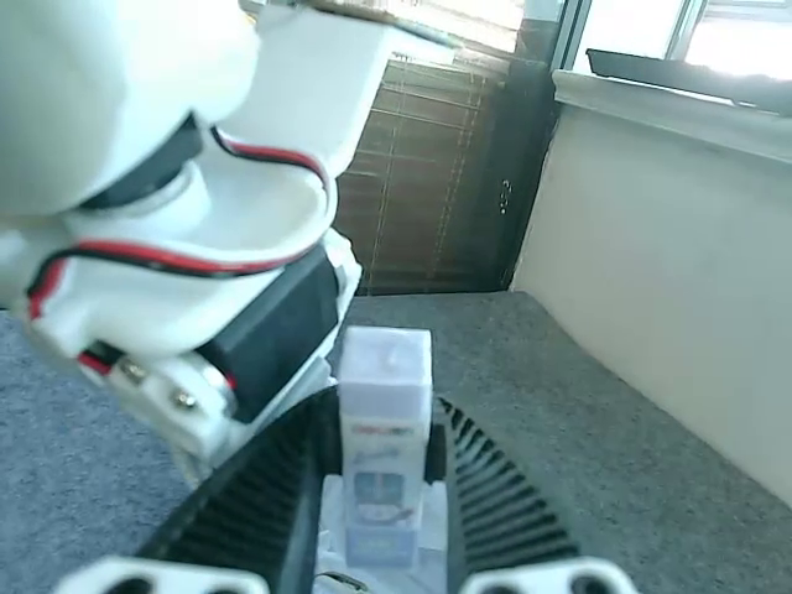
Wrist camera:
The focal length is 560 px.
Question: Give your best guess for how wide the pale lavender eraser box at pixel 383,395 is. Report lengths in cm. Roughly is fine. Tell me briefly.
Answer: Just about 2 centimetres.

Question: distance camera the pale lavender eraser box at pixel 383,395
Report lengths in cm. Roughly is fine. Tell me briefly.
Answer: Approximately 11 centimetres.

